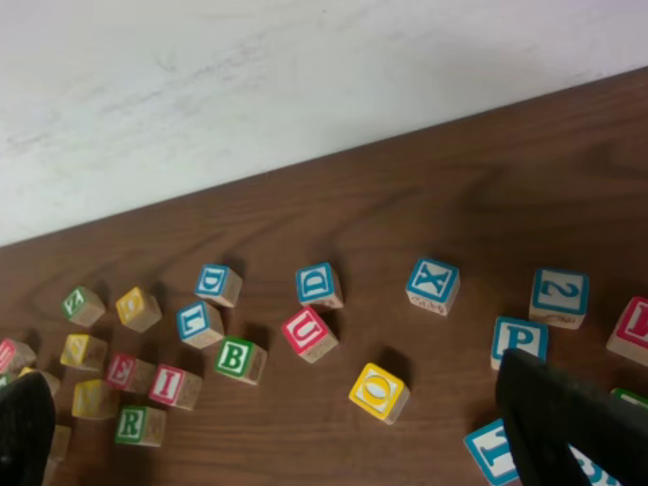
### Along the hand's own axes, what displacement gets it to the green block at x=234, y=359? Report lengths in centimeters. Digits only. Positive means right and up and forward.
-2, -17, 22

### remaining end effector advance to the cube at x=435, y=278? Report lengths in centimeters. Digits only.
21

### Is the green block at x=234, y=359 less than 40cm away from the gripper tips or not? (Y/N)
Y

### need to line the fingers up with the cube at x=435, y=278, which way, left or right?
right

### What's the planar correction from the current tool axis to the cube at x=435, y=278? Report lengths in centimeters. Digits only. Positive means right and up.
13, -9

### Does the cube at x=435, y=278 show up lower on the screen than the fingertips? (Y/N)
N

